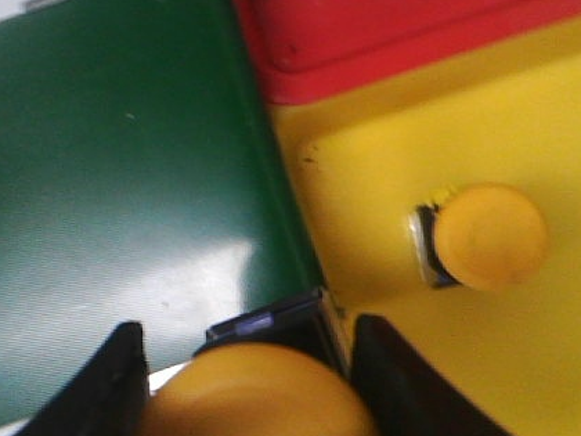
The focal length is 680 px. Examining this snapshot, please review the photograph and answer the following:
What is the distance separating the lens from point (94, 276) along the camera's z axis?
0.815 ft

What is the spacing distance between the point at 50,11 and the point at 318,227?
14.6 centimetres

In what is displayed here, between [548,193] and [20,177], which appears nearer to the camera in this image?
[20,177]

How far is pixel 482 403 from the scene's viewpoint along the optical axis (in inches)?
12.09

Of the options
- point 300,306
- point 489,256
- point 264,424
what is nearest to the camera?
point 264,424

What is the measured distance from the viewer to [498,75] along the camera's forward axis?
12.50 inches

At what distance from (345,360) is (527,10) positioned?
0.735ft

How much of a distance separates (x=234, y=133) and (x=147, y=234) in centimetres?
5.0

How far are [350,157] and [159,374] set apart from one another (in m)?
0.13

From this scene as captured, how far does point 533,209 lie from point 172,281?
5.08 inches

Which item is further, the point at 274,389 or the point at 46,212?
the point at 46,212

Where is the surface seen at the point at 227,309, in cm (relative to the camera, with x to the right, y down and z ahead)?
(-2.3, 3.3, 24.7)

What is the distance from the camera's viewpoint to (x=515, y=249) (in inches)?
9.43

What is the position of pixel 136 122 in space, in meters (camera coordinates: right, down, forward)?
(-0.058, -0.036, 0.253)

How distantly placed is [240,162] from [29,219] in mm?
82

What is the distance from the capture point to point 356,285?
0.31 metres

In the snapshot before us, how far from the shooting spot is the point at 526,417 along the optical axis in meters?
0.31

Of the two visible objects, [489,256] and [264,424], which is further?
[489,256]

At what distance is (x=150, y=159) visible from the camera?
25.2cm

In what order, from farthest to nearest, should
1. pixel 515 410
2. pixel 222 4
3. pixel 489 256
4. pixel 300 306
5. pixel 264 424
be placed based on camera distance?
pixel 515 410
pixel 222 4
pixel 489 256
pixel 300 306
pixel 264 424

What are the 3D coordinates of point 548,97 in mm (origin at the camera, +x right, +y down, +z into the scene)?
(118, -55, 320)

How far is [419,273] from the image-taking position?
31.1 cm

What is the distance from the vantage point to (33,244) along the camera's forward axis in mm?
250
